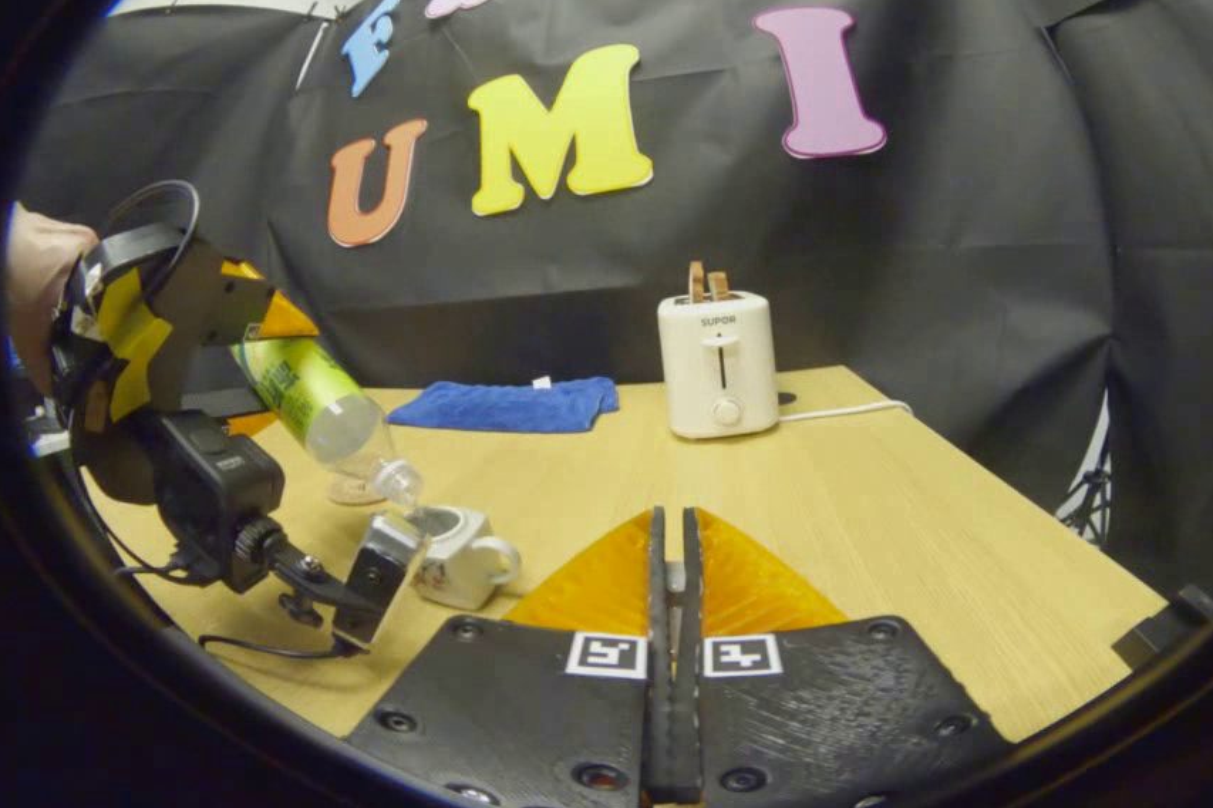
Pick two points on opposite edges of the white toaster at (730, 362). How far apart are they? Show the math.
True size ≈ 12.4 cm
Edges: (663, 370), (774, 358)
Size in the image = √((774 − 663)² + (370 − 358)²) = 112 px
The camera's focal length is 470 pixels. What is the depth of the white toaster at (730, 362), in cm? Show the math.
Distance from the camera = focal length × true size / size in the image = 470 × 12.4 / 112 = 52.0 cm
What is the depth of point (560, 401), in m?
0.686
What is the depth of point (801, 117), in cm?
62.8
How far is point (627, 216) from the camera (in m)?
0.740
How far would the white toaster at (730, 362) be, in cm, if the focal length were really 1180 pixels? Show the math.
Distance from the camera = focal length × true size / size in the image = 1180 × 12.4 / 112 = 130.6 cm
